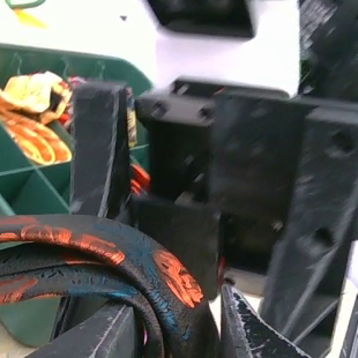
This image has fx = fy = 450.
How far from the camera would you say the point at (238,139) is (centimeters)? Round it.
17 centimeters.
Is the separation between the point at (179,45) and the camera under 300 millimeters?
Yes.
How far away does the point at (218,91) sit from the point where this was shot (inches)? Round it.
7 inches.
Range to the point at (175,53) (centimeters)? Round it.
18 centimeters.
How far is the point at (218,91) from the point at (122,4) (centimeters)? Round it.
80 centimeters.
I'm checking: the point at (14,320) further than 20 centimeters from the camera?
Yes.
